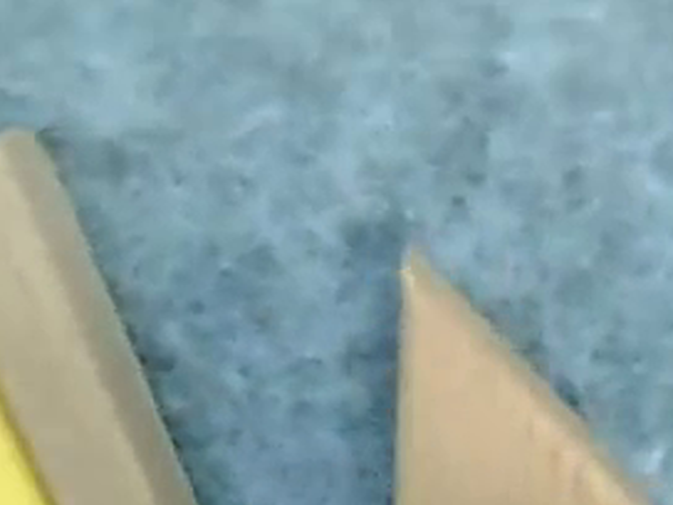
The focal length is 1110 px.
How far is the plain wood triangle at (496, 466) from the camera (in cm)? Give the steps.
Actual size ≈ 2.1 cm
Edges: (397, 466), (614, 466)
Apparent size = 614 - 397 = 217 px
Depth = focal length × actual size / apparent size = 1110 × 2.1 / 217 = 10.7 cm
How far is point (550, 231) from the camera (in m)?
0.103
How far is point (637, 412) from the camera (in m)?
0.112
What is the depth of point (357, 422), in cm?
11.2
